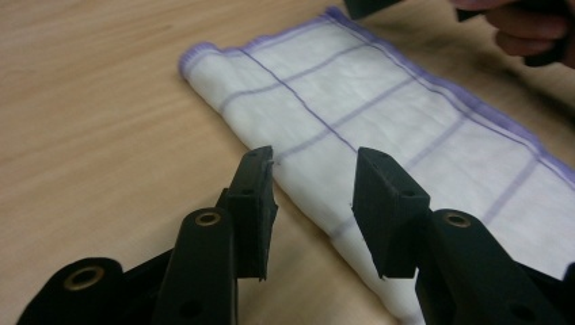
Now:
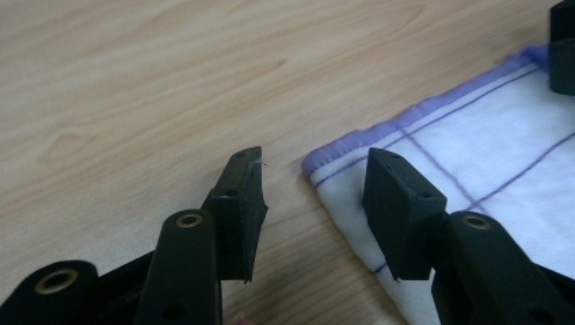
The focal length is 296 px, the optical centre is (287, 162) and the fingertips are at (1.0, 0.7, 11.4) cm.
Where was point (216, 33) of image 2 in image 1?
[122, 11]
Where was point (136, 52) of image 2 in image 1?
[62, 24]
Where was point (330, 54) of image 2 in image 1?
[203, 21]
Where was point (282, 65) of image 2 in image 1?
[169, 28]
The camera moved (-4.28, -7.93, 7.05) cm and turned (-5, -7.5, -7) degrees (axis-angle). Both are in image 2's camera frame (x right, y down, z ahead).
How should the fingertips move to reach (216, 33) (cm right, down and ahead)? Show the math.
Match in image 1: (122, 11)
Lens distortion: small
Without the rotation = (122, 11) rotated by (5, 7.5, 7) degrees = (183, -30)
Parallax in y = -30 - 33 = -63 px
Pixels from centre = -30 - 162 = -192 px
Depth = (focal length * move down - pixels from centre * move ahead) / parallax = (296 * (-7.93) - (-192) * 7.05) / (-63) = (-2347.28 - (-1353.6)) / (-63) = -993.68 / (-63) = 15.8 cm
Right of the camera = (x - centre x) * depth / focal length = (216 - 287) * 15.8 / 296 = -3.8 cm
Down from the camera = (y - centre y) * depth / focal length = (33 - 162) * 15.8 / 296 = -6.9 cm
From the fingertips = (right, down, depth) - fingertips = (-3.8, -6.9, 15.8) - (1.0, 0.7, 11.4) = (-4.8, -7.6, 4.4) cm
Between the fingers? no
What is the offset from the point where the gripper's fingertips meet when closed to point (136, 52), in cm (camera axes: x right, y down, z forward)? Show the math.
Match in image 1: (62, 24)
Lens distortion: small
Without the rotation = (62, 24) rotated by (5, 7.5, 7) degrees = (128, -19)
Parallax in y = -19 - 52 = -71 px
Pixels from centre = -19 - 162 = -181 px
Depth = (focal length * move down - pixels from centre * move ahead) / parallax = (296 * (-7.93) - (-181) * 7.05) / (-71) = (-2347.28 - (-1276.05)) / (-71) = -1071.23 / (-71) = 15.1 cm
Right of the camera = (x - centre x) * depth / focal length = (136 - 287) * 15.1 / 296 = -7.7 cm
Down from the camera = (y - centre y) * depth / focal length = (52 - 162) * 15.1 / 296 = -5.6 cm
From the fingertips = (right, down, depth) - fingertips = (-7.7, -5.6, 15.1) - (1.0, 0.7, 11.4) = (-8.7, -6.3, 3.7) cm
Between the fingers? no
